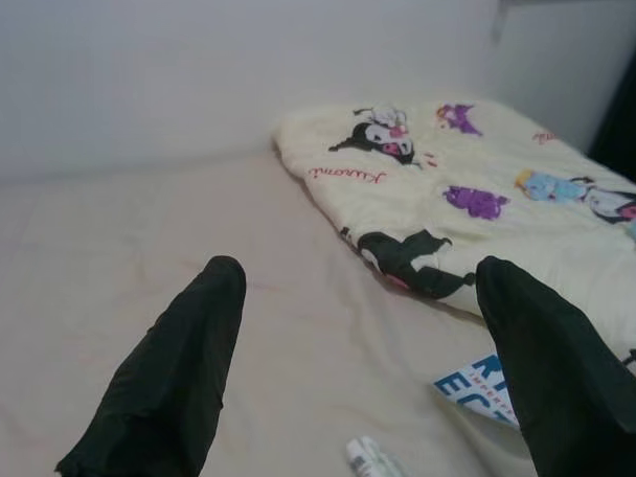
depth of pixel x=406, y=263: 62.2 centimetres
pixel x=503, y=299 ↔ pixel x=195, y=288 distance: 6.7 centimetres
depth of pixel x=503, y=299: 9.4 centimetres
pixel x=140, y=320 depth estimate: 60.0 centimetres
camera-to-pixel x=195, y=288 distance: 8.7 centimetres
pixel x=455, y=171 or pixel x=256, y=264 farther away: pixel x=455, y=171
